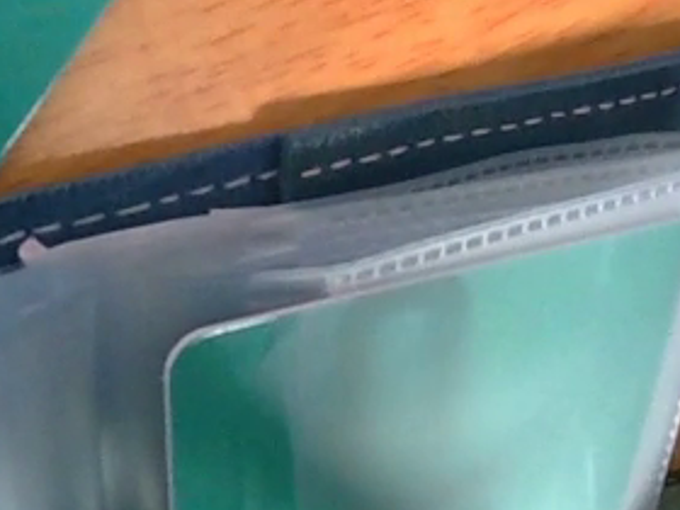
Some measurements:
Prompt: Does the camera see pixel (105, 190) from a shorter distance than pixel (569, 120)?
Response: Yes

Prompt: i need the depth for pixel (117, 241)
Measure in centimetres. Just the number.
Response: 7.1

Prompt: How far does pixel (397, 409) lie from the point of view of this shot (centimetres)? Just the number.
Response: 8.2

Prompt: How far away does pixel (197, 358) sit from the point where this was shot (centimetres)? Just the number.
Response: 6.9

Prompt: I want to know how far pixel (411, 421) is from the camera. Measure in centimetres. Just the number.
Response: 8.4

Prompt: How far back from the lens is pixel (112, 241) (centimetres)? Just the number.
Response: 7.1

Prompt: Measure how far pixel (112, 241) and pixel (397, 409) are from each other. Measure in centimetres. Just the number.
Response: 2.9

